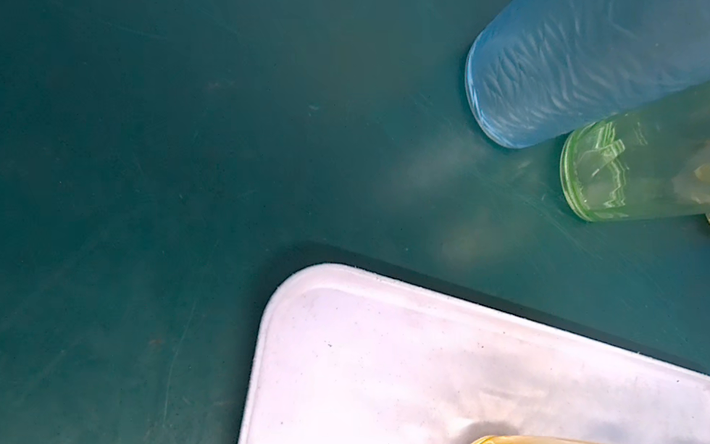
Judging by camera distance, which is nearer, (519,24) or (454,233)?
(519,24)

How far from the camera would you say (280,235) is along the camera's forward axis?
0.236m

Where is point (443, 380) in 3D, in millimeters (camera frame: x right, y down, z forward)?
(49, 82, 253)

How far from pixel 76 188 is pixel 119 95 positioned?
0.039 metres

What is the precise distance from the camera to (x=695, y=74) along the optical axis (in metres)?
0.195

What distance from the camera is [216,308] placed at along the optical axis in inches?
8.64

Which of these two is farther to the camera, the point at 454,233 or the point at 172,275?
the point at 454,233

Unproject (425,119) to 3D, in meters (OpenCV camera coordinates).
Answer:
(0.040, -0.049, 0.279)

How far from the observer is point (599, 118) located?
244 millimetres

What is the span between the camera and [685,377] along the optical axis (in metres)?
0.332

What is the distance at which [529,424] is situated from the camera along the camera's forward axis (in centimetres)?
27.2

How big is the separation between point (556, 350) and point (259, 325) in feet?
0.608

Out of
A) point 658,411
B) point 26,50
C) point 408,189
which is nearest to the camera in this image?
point 26,50

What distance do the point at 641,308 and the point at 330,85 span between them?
25.9 cm

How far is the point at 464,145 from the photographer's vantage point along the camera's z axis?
28.7 centimetres

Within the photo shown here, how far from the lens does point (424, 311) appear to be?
256 millimetres

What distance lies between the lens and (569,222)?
313 millimetres

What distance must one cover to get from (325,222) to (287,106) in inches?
2.07

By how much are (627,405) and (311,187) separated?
0.258 metres

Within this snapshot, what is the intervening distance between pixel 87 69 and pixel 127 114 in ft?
0.063

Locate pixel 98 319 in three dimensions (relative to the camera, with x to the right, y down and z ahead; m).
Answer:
(-0.100, 0.038, 0.203)

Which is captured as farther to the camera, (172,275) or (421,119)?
(421,119)

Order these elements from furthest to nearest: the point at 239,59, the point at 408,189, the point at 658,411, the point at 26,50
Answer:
the point at 658,411
the point at 408,189
the point at 239,59
the point at 26,50
